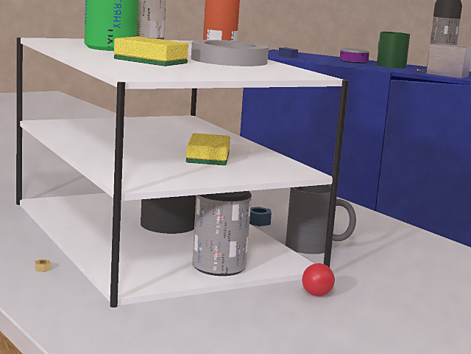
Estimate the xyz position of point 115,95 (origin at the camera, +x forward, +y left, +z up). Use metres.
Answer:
(4.698, 0.665, 0.452)

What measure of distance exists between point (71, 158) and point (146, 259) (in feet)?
0.56

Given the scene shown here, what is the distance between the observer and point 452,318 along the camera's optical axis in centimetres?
106.4

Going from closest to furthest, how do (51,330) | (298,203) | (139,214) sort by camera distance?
1. (51,330)
2. (298,203)
3. (139,214)

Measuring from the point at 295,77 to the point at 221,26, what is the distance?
9.11 inches

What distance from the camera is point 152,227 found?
128.6 centimetres

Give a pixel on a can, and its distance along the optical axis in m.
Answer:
(221, 232), 1.108 m

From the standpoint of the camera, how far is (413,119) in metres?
2.16

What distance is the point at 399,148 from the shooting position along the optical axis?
2184 millimetres

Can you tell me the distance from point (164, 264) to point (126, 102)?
365.2 centimetres

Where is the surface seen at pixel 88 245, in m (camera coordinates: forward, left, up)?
(1.206, 0.210, -0.098)

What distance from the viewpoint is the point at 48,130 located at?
51.69 inches

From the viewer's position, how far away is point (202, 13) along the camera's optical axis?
4.76 meters

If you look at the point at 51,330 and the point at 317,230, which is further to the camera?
the point at 317,230

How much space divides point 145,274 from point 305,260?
23.9cm

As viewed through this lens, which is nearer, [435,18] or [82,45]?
[82,45]

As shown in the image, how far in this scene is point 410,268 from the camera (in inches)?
48.52

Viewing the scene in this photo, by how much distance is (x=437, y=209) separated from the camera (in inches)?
87.58
